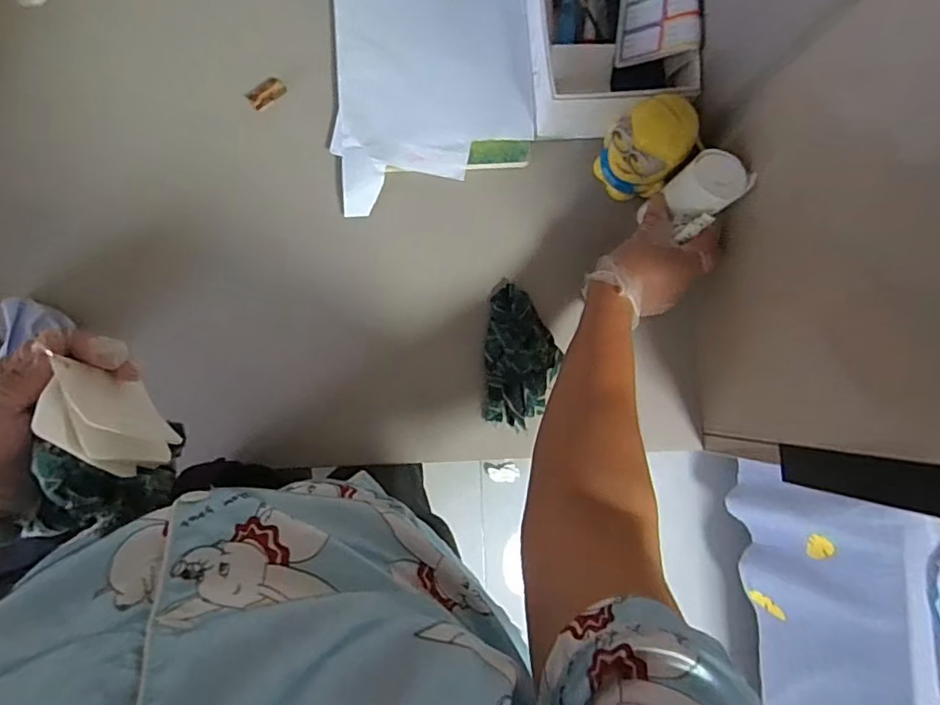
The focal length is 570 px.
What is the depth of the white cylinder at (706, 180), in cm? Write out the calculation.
Endpoints: (674, 219), (738, 157)
True size: about 8.1 cm
Size in pixels = sqrt((738 - 674)^2 + (219 - 157)^2) = 89 px
Depth = focal length * true size / size in pixels = 570 * 8.1 / 89 = 51.9 cm
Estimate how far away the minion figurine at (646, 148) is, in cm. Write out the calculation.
Endpoints: (691, 101), (604, 190)
True size: about 12.4 cm
Size in pixels = sqrt((691 - 604)^2 + (190 - 101)^2) = 124 px
Depth = focal length * true size / size in pixels = 570 * 12.4 / 124 = 57.0 cm
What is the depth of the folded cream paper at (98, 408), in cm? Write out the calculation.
Endpoints: (38, 399), (180, 444)
True size: about 9.5 cm
Size in pixels = sqrt((180 - 38)^2 + (444 - 399)^2) = 149 px
Depth = focal length * true size / size in pixels = 570 * 9.5 / 149 = 36.3 cm
